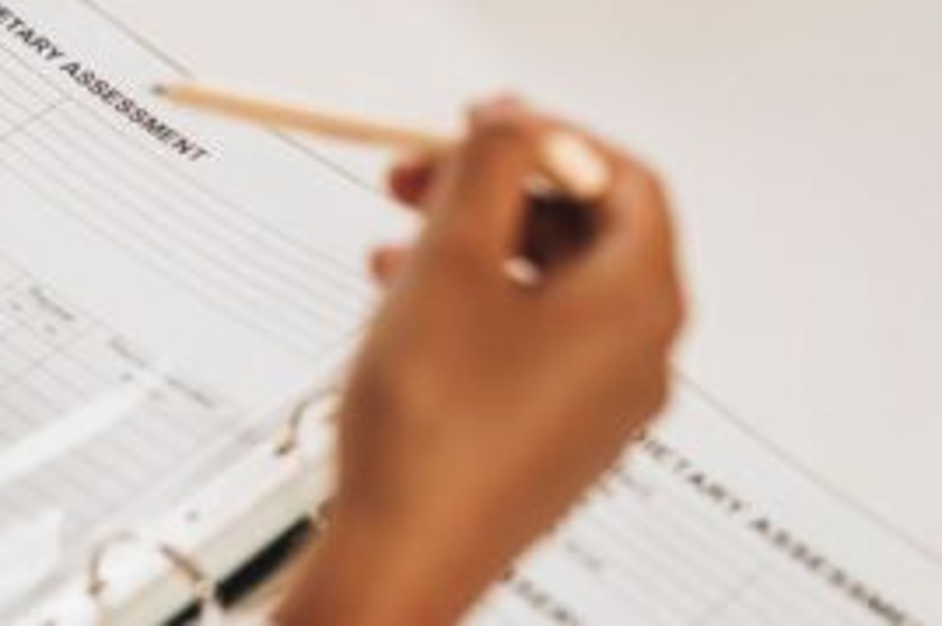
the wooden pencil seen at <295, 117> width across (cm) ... 0.7
